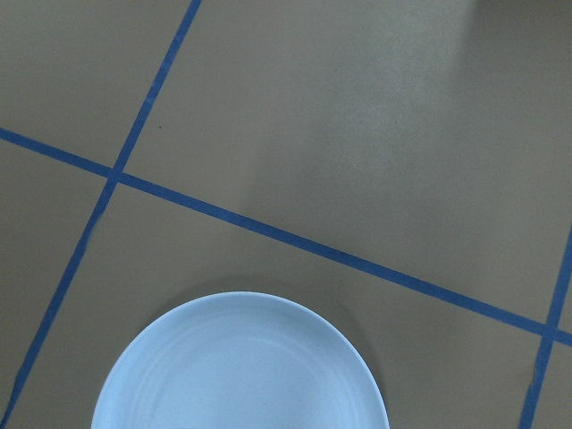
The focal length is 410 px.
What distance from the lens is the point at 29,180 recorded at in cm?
38.1

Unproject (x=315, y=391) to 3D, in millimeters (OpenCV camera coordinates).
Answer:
(23, 145, 338)

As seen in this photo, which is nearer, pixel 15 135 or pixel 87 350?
pixel 87 350

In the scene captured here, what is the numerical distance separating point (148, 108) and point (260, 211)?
0.478 feet

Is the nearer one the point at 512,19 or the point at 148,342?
the point at 148,342

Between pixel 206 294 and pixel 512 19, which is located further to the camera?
pixel 512 19

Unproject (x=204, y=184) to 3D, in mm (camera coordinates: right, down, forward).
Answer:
(-75, -26, 375)

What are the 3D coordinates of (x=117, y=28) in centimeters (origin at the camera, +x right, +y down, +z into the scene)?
(-16.7, -18.2, 40.6)

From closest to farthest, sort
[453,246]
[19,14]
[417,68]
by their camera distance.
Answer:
[453,246] < [417,68] < [19,14]

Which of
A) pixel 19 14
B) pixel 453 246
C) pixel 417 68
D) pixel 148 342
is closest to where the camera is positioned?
pixel 148 342

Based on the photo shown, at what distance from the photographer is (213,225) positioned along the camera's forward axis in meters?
0.368

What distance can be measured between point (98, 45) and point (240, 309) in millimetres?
291

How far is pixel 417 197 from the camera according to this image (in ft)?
1.202

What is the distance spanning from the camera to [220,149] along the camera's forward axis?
0.380 meters

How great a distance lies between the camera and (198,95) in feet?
1.280

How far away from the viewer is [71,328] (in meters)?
0.357

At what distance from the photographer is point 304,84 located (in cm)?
38.8

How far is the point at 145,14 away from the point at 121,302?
0.278 metres

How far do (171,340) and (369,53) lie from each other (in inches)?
12.37

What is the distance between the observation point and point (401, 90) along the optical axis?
384 millimetres

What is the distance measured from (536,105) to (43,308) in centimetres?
47.7

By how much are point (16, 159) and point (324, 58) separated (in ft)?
1.000

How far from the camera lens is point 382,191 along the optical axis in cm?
36.8
